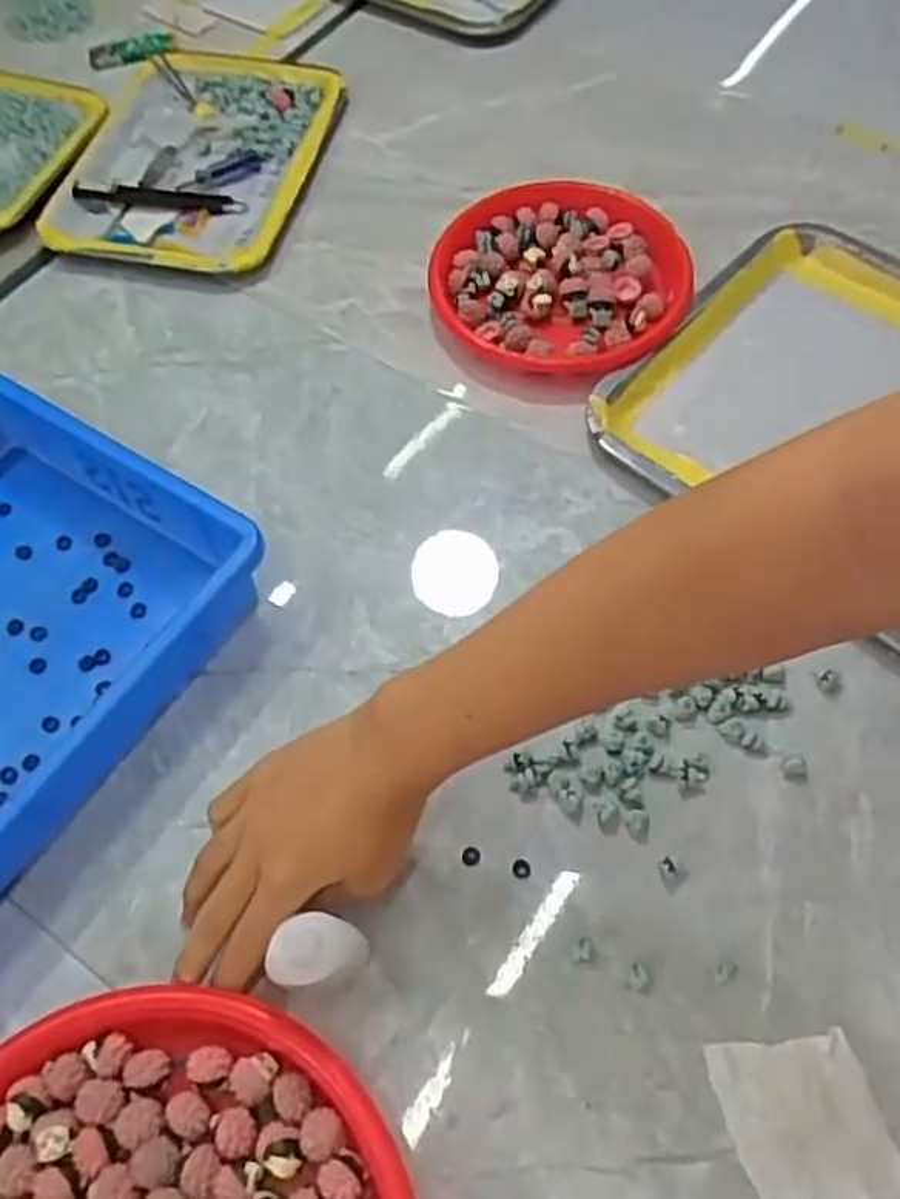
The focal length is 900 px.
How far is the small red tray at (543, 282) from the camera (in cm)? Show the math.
Endpoints: (426, 282), (694, 282)
Physical size ≈ 18.8 cm
Size in the image = 694 − 426 = 268 px
Distance = focal length × physical size ÷ size in the image = 900 × 18.8 ÷ 268 = 63.1 cm
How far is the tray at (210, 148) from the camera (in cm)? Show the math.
Endpoints: (41, 243), (342, 78)
Physical size ≈ 27.1 cm
Size in the image = √((342 − 41)² + (243 − 78)²) = 343 px
Distance = focal length × physical size ÷ size in the image = 900 × 27.1 ÷ 343 = 71.1 cm
